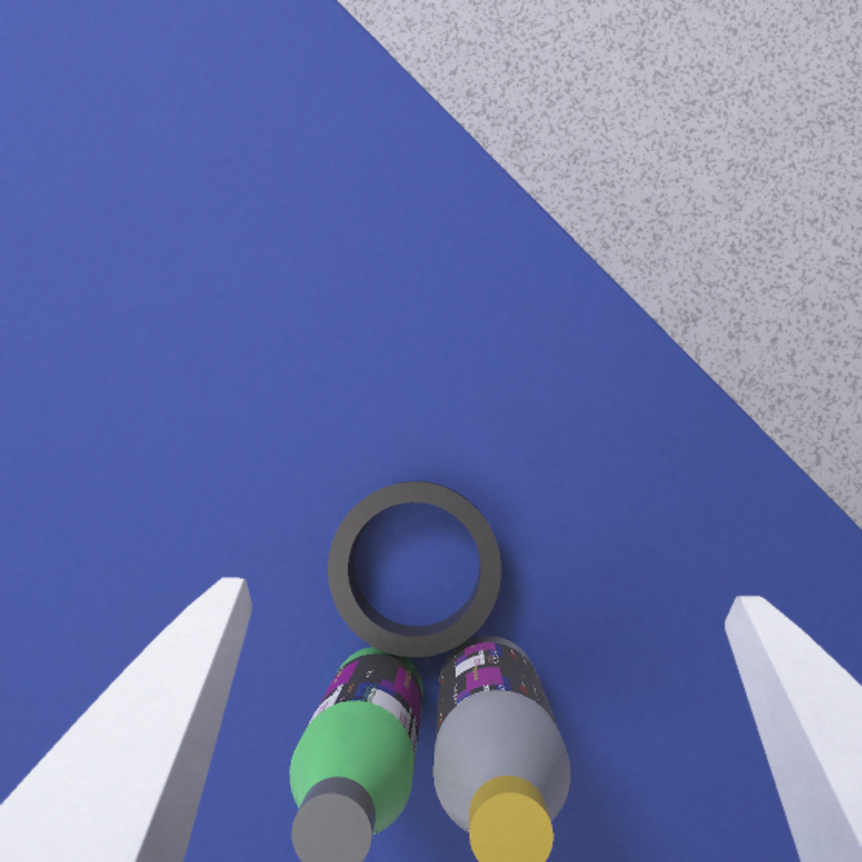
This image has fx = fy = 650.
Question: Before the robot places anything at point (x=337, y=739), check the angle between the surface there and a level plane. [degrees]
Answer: 64

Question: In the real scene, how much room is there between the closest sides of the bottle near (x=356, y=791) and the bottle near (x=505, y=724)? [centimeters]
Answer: 0.9

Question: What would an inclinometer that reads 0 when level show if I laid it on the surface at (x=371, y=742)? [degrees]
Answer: 64

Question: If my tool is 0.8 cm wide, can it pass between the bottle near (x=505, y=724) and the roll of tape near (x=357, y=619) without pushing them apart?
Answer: No.

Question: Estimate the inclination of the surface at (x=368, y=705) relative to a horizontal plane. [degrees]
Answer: 90

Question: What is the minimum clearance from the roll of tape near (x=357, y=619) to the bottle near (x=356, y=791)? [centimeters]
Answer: 0.4

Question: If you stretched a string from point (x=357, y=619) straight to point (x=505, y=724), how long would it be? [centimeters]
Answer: 12.3

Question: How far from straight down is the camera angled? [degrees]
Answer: 3

